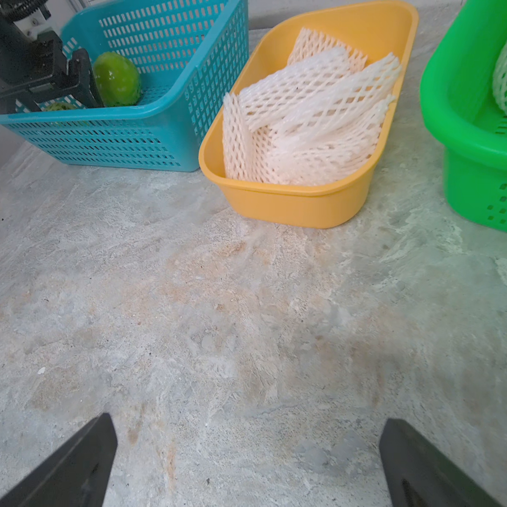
Wrist image vertical direction from the gripper's centerline for the yellow tub near column 375, row 27:
Up
jaw tips to the yellow tub near column 375, row 27 forward along the approach axis:
0.328 m
the yellow tub near column 375, row 27 lateral displacement from the fingertips:
0.139 m right
